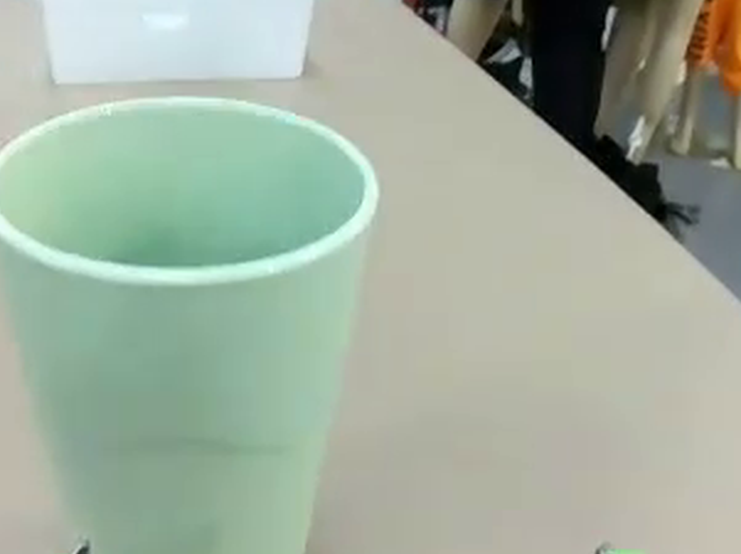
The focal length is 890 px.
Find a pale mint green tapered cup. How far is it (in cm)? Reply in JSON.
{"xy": [178, 235], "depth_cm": 23.4}
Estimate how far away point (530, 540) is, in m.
0.317
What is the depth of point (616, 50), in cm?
220.5
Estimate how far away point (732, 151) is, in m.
2.804
